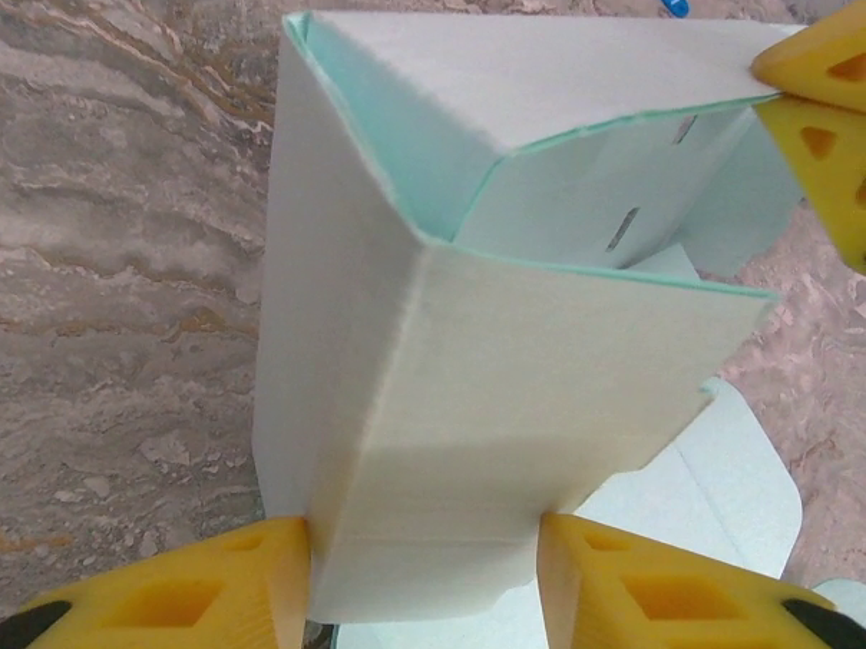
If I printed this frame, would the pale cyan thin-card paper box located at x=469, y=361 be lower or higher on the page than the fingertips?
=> higher
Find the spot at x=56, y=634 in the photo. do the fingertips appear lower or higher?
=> higher
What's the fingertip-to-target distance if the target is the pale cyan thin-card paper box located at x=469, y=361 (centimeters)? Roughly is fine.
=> 5 cm
